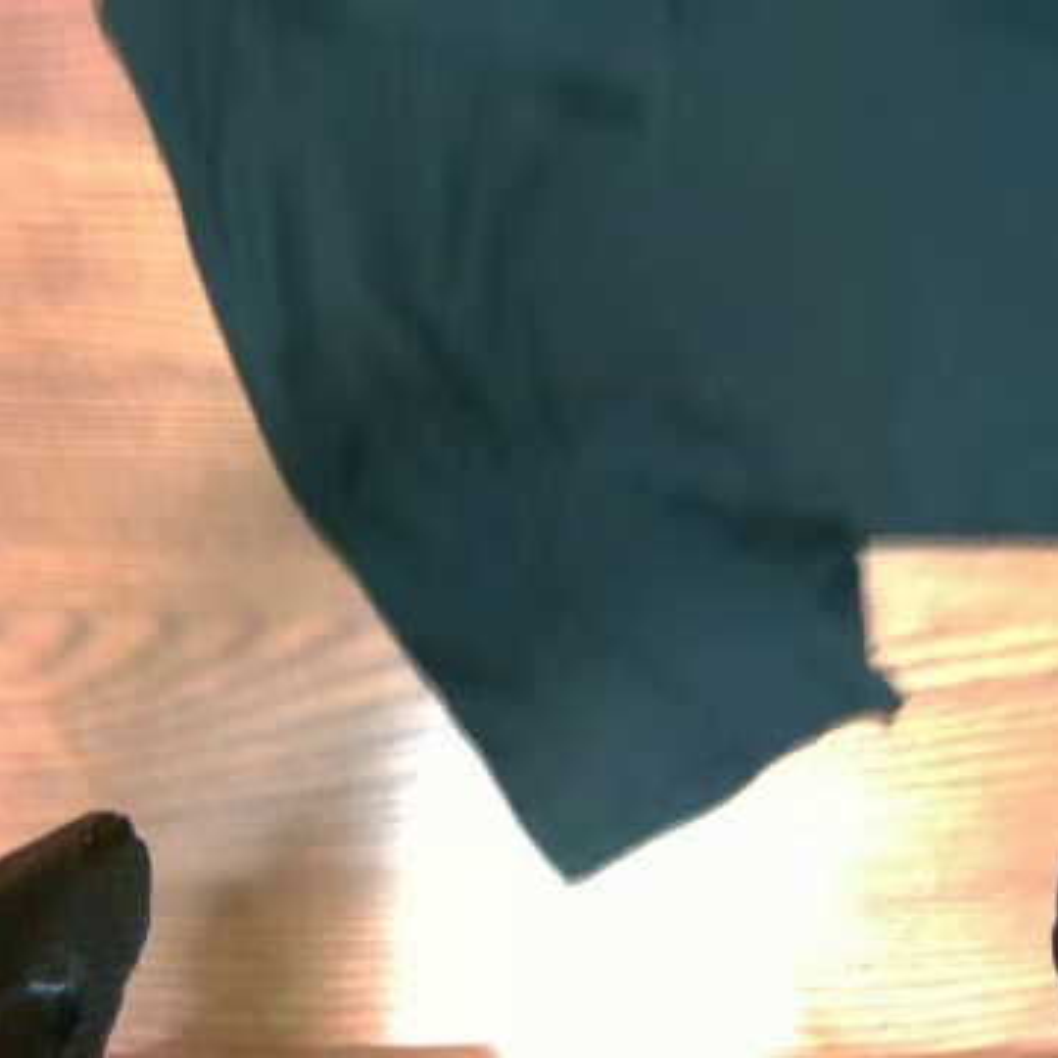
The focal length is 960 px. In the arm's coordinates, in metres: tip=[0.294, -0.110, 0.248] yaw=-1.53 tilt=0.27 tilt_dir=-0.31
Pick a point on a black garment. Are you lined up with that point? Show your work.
Black garment: at (712, 283)
Spot straight below the gripper: (540, 484)
Offset right in the picture ≈ 0.060 m
Offset up in the picture ≈ 0.070 m
Picture right, in the arm's axes = (cos(yaw), sin(yaw)) = (cos(-1.53), sin(-1.53)) = (0.041, -0.999)
Picture up, in the arm's axes = (-sin(yaw), cos(yaw)) = (0.999, 0.041)
Move = offset right × picture right + offset up × picture up = 0.060 × (0.041, -0.999) + 0.070 × (0.999, 0.041) = (0.072, -0.057) m
Target = tip + move = (0.294, -0.110) + (0.072, -0.057) = (0.366, -0.167) m
Distance to move = √(0.072² + (-0.057)²) = 0.092 m
Lined up (within 0.02 m)? 0.092 ≥ 0.02, so no
